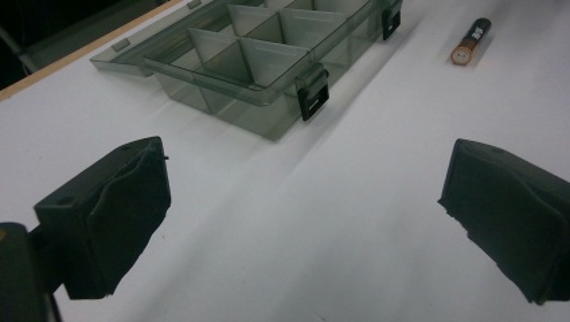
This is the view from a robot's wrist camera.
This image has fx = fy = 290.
The photo places point 468,128 at a depth of 17.4 cm.
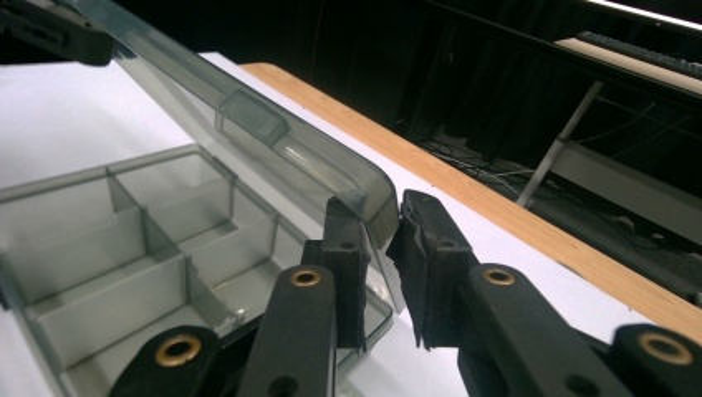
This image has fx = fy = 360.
The photo places point 108,364 at a depth of 17.7 cm.
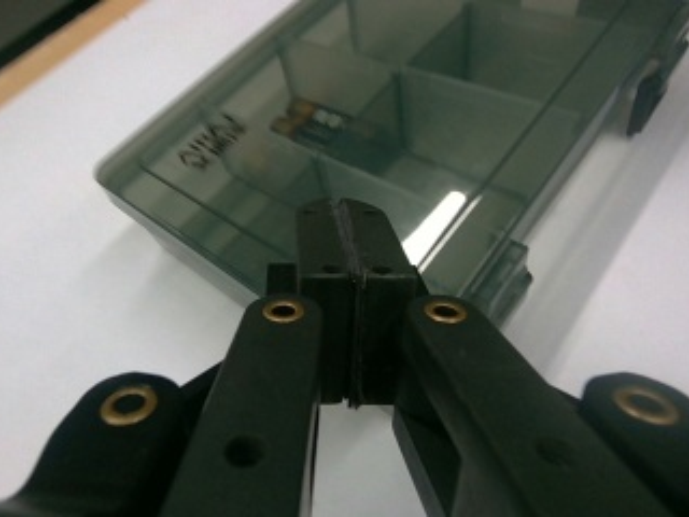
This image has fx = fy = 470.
The photo places point 425,395 at a depth of 7.6 cm.
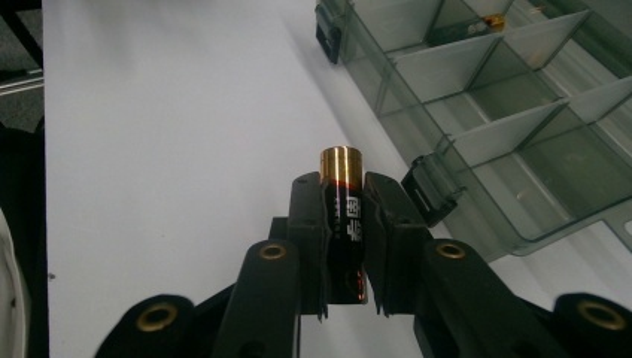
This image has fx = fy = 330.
The photo places point 631,111 at a depth of 18.1 cm.
